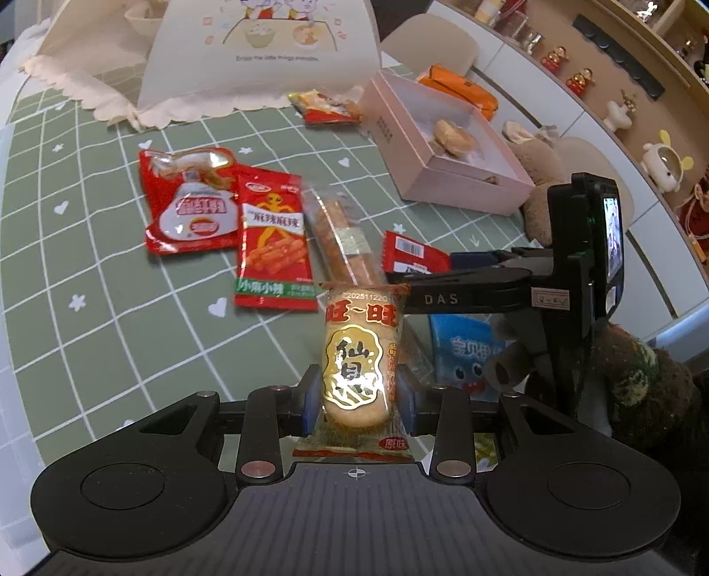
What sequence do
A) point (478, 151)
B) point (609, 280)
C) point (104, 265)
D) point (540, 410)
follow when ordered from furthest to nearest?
point (478, 151) > point (104, 265) > point (609, 280) > point (540, 410)

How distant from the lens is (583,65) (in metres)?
0.92

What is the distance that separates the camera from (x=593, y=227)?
5.40 inches

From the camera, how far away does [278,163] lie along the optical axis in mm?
311

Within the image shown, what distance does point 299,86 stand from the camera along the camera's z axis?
37.8 centimetres

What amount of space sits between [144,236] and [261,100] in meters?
0.24

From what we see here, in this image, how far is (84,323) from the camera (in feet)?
0.56

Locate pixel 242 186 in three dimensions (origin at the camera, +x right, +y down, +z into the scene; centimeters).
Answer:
(-9.6, -9.1, 26.2)

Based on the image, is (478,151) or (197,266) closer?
(197,266)

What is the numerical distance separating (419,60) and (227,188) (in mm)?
1277

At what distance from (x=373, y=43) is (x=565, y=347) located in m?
0.49

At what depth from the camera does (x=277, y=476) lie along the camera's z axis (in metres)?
0.06

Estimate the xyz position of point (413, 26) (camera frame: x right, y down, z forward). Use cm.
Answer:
(25.3, -114.5, 106.7)

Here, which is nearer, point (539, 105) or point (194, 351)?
point (194, 351)

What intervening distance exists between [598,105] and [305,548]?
164.7 cm

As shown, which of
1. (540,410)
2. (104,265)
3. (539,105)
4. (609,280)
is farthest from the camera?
(539,105)

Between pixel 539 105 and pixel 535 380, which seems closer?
pixel 535 380

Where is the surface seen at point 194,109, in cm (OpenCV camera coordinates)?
(-18.3, -21.0, 30.4)

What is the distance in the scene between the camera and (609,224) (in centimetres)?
13.9

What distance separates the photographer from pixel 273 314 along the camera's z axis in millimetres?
234

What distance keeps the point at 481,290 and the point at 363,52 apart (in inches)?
16.89

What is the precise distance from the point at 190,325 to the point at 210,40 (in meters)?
0.33

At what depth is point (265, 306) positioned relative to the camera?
8.96 inches
